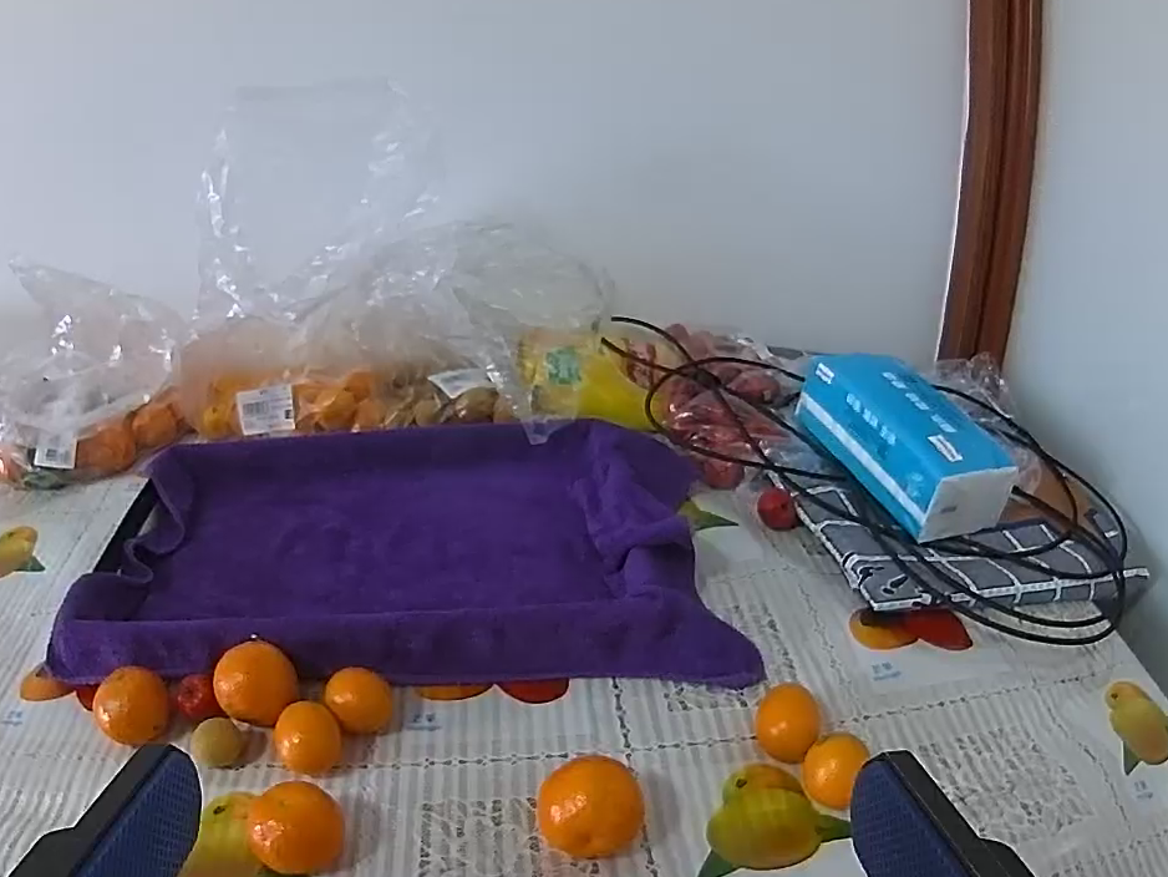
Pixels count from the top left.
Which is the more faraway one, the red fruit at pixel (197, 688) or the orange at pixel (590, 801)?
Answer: The red fruit.
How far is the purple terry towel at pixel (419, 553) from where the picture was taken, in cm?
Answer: 47.9 cm.
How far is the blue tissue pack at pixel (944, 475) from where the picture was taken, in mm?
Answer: 424 mm.
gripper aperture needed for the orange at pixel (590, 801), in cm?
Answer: 4.4 cm.
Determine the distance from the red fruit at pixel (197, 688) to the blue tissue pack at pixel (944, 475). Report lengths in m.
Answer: 0.448 m.
